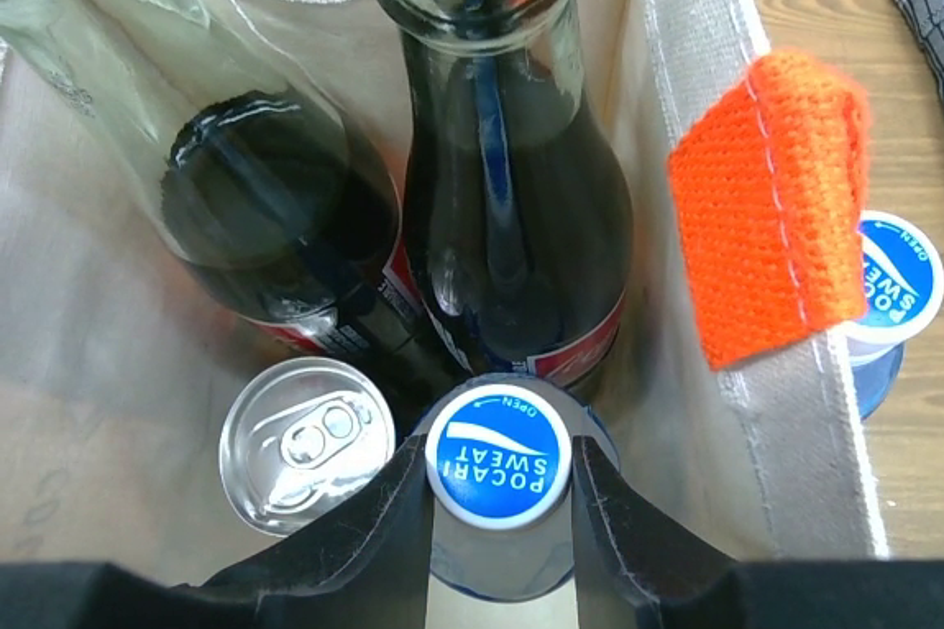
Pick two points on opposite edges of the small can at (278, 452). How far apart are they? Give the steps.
True size ~ 5.3 cm
Edge pixels: (225, 487), (377, 389)
Apparent size = sqrt((377 - 225)**2 + (487 - 389)**2) = 181 px
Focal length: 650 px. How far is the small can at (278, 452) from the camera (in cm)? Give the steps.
Depth = focal length * true size / apparent size = 650 * 5.3 / 181 = 19.0 cm
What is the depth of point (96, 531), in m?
0.17
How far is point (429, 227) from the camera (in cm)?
13.9
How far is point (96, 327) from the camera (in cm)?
16.3
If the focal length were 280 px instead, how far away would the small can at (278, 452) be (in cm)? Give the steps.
Depth = focal length * true size / apparent size = 280 * 5.3 / 181 = 8.2 cm
